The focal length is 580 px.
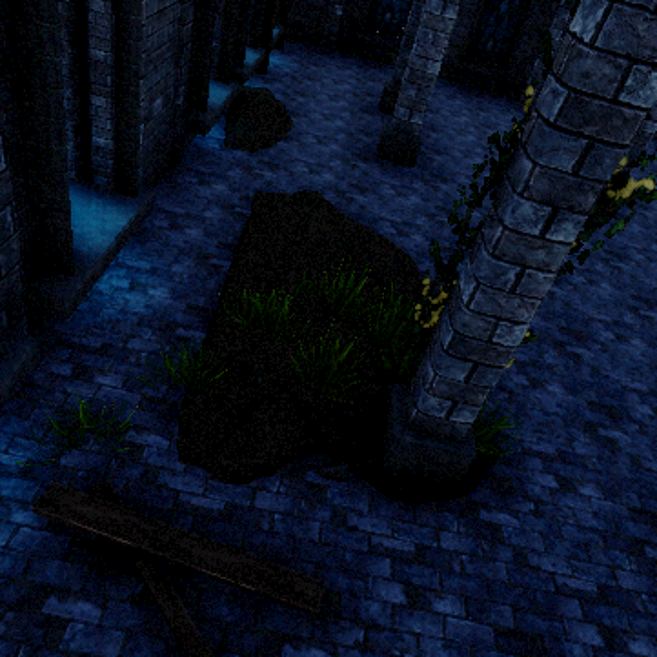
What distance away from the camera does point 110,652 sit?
10.5 ft

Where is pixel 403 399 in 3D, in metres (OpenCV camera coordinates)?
(0.64, 0.64, 4.99)

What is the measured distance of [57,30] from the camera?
13.4 feet

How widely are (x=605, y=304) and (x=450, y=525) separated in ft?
17.6

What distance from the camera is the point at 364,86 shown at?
15530 mm

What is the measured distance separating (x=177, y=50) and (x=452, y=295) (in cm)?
573

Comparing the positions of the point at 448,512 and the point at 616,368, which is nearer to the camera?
the point at 448,512

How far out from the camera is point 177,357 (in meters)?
5.50

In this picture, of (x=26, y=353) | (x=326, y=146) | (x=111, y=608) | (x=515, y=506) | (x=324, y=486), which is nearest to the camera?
(x=111, y=608)

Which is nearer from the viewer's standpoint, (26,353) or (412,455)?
(26,353)

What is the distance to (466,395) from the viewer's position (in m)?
4.44

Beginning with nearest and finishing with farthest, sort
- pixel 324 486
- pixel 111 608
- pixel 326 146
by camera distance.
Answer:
pixel 111 608 → pixel 324 486 → pixel 326 146

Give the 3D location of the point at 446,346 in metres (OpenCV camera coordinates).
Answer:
(0.85, 0.16, 4.25)

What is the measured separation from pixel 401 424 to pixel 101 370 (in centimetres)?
269

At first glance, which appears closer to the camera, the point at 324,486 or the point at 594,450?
the point at 324,486

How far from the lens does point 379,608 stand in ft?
12.6

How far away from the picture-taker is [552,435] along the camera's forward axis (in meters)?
5.89

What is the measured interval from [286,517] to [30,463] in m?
1.95

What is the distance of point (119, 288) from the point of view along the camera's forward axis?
6.18 m

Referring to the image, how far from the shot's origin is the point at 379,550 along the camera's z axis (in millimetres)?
4248

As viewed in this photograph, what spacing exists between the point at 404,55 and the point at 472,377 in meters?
10.9

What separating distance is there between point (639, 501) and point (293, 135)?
8625mm

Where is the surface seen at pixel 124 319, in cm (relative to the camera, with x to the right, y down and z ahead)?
(-203, -5, 578)
